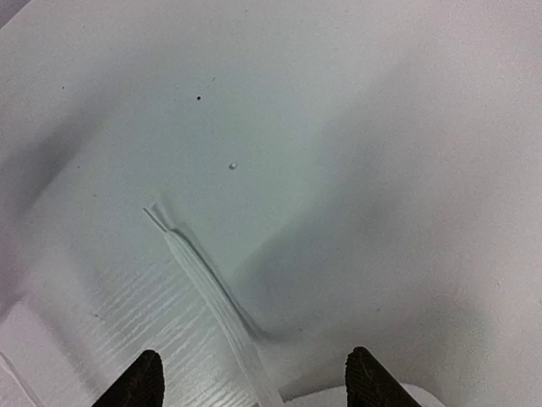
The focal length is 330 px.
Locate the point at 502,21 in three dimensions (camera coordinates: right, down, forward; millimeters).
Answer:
(195, -148, 201)

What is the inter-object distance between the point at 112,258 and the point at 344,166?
14.3cm

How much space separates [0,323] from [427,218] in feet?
0.94

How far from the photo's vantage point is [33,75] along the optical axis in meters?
0.23

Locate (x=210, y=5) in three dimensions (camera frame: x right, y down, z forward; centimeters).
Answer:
(-4.5, -15.3, 22.2)

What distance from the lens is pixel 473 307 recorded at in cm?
15.3

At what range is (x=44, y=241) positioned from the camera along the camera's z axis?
18.3 cm

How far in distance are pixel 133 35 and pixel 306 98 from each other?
0.15 meters

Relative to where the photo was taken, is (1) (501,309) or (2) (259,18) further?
(2) (259,18)

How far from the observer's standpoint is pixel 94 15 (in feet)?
0.77

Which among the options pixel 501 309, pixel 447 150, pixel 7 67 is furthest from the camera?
pixel 7 67

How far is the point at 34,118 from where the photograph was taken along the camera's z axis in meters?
0.21

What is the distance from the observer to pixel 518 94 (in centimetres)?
18.3

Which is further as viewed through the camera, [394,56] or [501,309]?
[394,56]

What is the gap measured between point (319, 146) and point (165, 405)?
0.17 m

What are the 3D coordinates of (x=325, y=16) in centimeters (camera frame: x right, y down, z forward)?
(4.0, -13.2, 21.0)

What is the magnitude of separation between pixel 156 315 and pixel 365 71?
0.626ft

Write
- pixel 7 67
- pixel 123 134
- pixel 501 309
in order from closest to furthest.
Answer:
pixel 501 309 → pixel 123 134 → pixel 7 67

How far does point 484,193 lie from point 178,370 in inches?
7.80

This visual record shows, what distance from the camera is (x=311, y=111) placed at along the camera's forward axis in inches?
7.46

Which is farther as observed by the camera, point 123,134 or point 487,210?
point 123,134

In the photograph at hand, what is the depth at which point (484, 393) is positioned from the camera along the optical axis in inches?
5.45

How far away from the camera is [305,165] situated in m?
0.18
